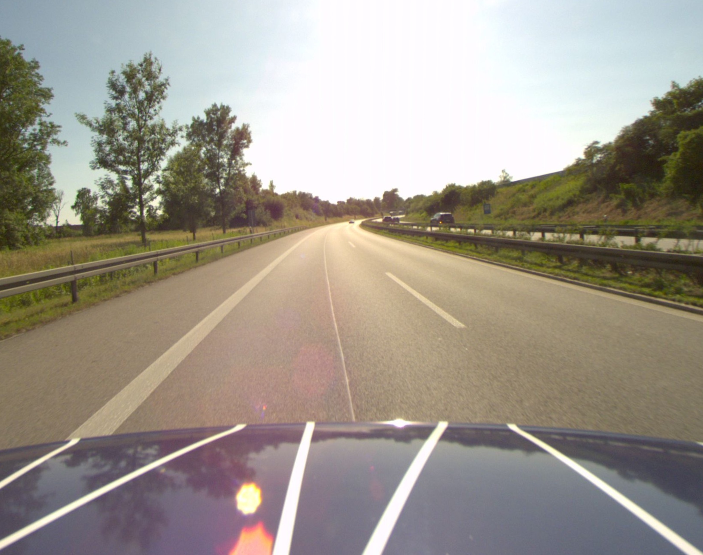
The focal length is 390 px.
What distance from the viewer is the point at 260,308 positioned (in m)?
7.57

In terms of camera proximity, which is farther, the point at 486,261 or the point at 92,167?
the point at 92,167

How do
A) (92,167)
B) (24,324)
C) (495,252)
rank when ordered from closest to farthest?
(24,324) < (495,252) < (92,167)

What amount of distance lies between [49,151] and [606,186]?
186 ft

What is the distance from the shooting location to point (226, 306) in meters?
7.76

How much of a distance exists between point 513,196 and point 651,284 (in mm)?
56708

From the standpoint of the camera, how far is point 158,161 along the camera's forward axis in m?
23.5

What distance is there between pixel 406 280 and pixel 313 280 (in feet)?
8.49

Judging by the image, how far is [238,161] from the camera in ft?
140

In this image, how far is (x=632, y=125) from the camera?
37015 mm

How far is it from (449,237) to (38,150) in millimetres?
44006

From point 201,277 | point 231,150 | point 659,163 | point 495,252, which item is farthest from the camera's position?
point 231,150

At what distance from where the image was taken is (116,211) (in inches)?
891

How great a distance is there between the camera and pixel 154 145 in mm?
22315

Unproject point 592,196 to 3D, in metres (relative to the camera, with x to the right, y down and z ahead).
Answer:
(22.80, -8.06, 39.77)

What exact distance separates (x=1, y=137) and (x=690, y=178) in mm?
56791

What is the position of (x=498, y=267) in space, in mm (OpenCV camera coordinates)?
(4626, -389, 13335)

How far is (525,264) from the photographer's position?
41.5ft

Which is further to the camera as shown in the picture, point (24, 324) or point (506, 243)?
point (506, 243)

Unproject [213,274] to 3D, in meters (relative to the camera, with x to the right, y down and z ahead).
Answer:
(-4.65, -0.12, 12.62)

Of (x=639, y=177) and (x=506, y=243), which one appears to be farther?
(x=639, y=177)

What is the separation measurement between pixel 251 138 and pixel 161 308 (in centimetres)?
4054

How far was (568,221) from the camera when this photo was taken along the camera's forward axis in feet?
128
